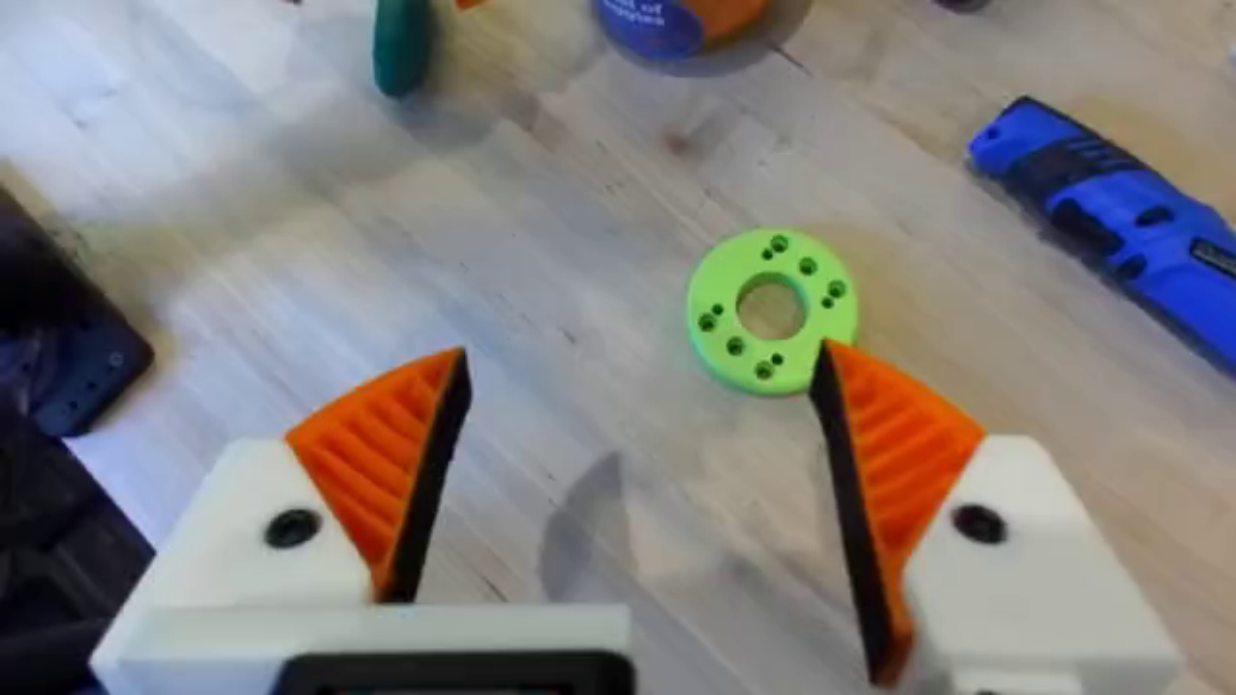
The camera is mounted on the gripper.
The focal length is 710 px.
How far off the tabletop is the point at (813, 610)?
~0 mm

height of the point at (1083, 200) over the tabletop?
~31 mm

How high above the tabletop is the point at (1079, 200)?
~31 mm

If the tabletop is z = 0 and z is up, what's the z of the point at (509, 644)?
~297 mm

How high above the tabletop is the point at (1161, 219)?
~39 mm

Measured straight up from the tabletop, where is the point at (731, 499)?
~0 mm

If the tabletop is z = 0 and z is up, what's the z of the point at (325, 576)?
~288 mm

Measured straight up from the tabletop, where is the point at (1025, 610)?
~283 mm

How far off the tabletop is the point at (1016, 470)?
~263 mm

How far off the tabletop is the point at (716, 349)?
~19 mm

